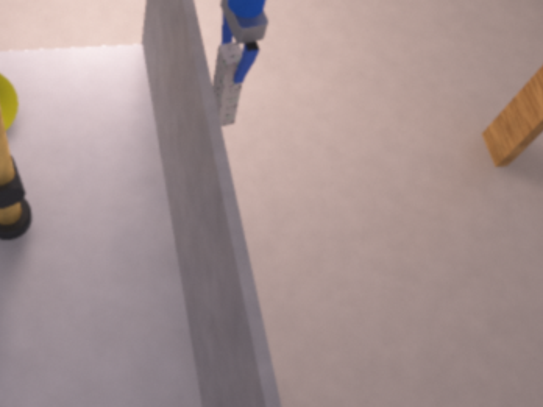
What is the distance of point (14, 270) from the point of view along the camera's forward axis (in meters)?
1.409

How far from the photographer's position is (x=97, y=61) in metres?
1.670

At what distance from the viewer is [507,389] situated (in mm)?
2274

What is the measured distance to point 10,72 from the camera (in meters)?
1.605

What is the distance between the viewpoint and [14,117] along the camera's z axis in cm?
153.5

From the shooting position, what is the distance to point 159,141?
5.209 feet

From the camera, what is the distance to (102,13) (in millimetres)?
2568
